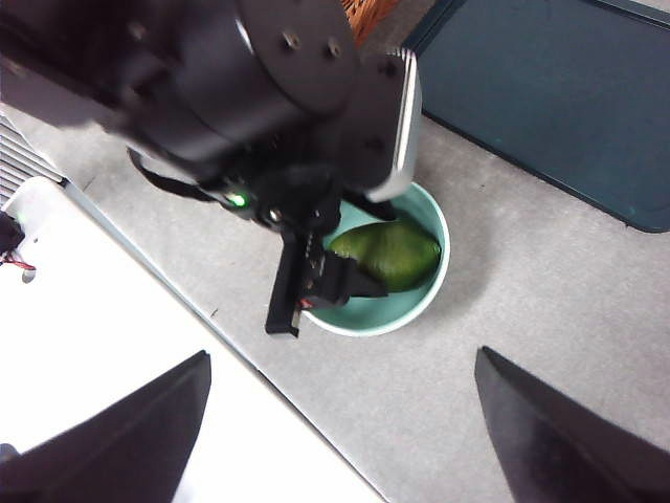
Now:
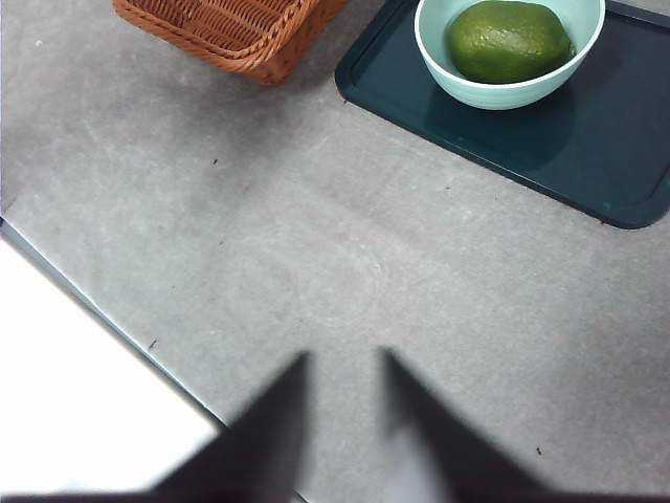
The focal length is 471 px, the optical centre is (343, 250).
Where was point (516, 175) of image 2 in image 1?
[549, 177]
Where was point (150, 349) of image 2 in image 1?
[212, 317]
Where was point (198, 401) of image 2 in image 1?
[252, 364]
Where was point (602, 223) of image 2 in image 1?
[626, 226]
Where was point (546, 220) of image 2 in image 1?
[574, 221]
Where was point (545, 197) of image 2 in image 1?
[575, 199]
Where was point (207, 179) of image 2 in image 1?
hidden
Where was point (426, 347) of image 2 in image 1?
[454, 330]
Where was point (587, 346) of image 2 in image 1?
[602, 338]
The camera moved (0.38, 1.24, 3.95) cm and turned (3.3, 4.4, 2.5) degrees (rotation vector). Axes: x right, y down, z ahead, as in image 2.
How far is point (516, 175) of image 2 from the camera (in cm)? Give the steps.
Match in image 1: (549, 177)
Lens distortion: small
Without the rotation = (549, 177) rotated by (-3.3, -4.4, -2.5) degrees = (503, 199)
Parallax in y = 199 − 175 = 24 px
Pixels from centre = 199 − 250 = -51 px
Depth = (focal length × move down − pixels from centre × move ahead) / parallax = (471 × 1.24 − (-51) × 3.95) / 24 = (584.04 − (-201.45)) / 24 = 785.49 / 24 = 32.7 cm
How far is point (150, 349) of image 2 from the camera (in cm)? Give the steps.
Match in image 1: (212, 317)
Lens distortion: small
Without the rotation = (212, 317) rotated by (-3.3, -4.4, -2.5) degrees = (174, 354)
Parallax in x = 174 − 150 = 24 px
Pixels from centre = 174 − 343 = -169 px
Depth = (focal length × move right − pixels from centre × move ahead) / parallax = (471 × 0.38 − (-169) × 3.95) / 24 = (178.98 − (-667.55)) / 24 = 846.53 / 24 = 35.3 cm
